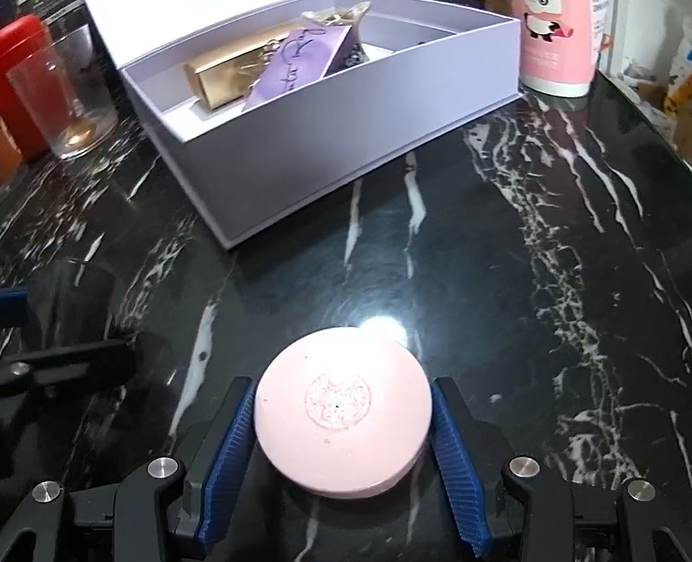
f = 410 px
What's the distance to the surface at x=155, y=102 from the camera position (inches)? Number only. 12.3
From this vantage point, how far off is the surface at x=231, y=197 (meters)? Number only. 0.173
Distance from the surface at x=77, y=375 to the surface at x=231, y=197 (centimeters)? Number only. 9.8
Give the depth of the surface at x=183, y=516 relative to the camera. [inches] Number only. 2.6
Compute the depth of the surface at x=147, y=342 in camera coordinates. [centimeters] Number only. 16.1
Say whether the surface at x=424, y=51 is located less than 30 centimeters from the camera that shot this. Yep.
